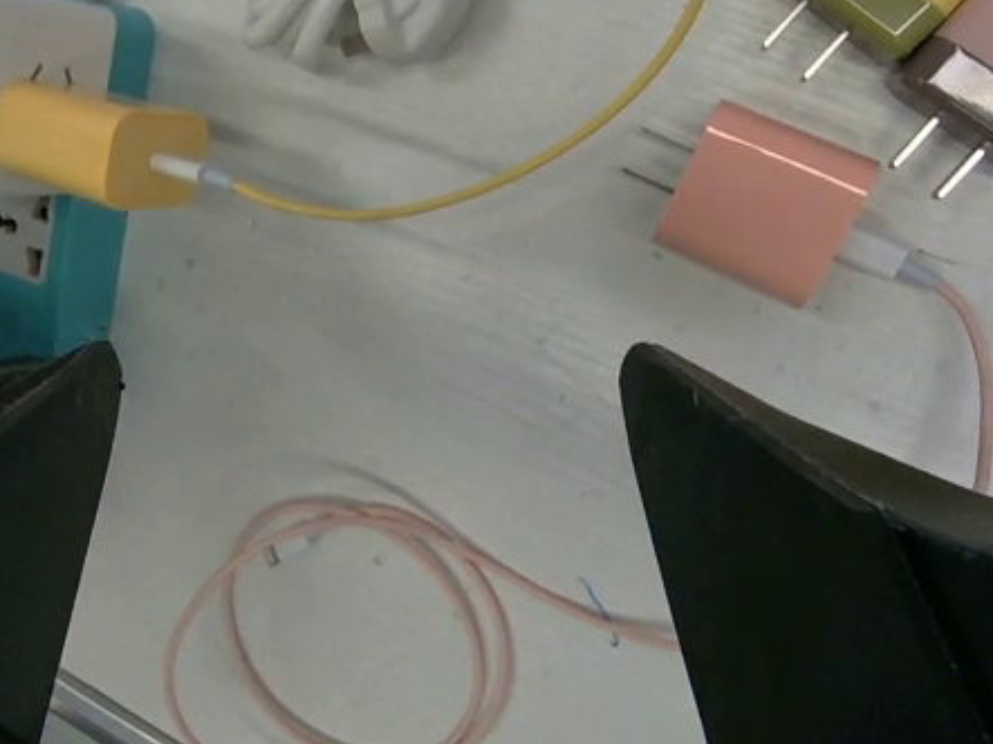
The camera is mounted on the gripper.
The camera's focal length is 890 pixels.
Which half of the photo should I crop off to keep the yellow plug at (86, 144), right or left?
right
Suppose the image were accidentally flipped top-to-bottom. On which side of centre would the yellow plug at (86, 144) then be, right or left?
left
